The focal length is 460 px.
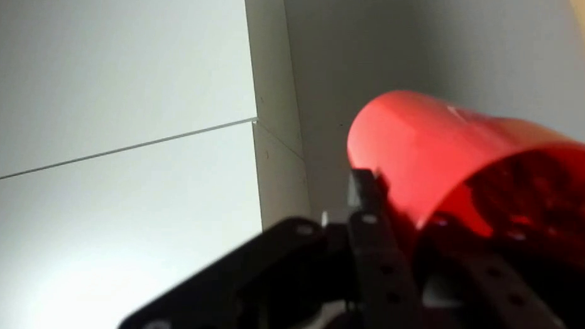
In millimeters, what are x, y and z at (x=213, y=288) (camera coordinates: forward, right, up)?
(97, -17, -26)

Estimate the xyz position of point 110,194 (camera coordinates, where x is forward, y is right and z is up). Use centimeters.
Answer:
(98.0, -39.0, -6.5)

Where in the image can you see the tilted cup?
(445, 146)

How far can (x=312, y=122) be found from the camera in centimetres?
122.6

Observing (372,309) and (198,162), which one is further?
(198,162)

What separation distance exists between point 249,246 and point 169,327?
0.031 metres

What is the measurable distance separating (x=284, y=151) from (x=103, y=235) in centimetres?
43.4

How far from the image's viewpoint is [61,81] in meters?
1.097

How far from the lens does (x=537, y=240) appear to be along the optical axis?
11.8cm

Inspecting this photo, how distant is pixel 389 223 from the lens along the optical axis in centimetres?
12.8

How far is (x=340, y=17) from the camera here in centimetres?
124.8

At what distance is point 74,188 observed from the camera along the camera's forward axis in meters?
1.012

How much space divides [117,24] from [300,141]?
1.748 feet

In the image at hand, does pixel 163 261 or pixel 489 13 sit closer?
pixel 163 261

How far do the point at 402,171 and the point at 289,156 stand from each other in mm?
960

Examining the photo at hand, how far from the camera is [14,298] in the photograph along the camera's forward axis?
3.274ft

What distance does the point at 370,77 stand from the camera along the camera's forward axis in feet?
3.913

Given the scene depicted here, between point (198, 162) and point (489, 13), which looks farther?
point (489, 13)
